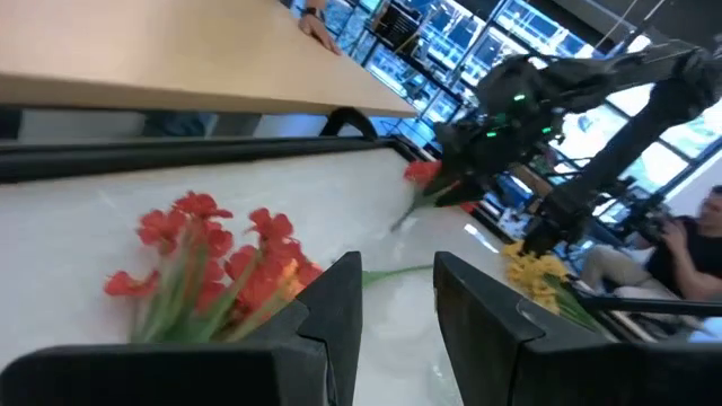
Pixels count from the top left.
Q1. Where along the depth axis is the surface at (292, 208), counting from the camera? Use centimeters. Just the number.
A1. 44.2

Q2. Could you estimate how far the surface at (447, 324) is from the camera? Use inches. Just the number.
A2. 3.6

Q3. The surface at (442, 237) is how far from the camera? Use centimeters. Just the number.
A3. 61.4

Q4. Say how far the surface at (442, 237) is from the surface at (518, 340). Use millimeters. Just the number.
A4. 566

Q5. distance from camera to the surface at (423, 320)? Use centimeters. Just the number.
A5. 40.5

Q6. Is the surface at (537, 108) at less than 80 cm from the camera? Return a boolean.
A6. True

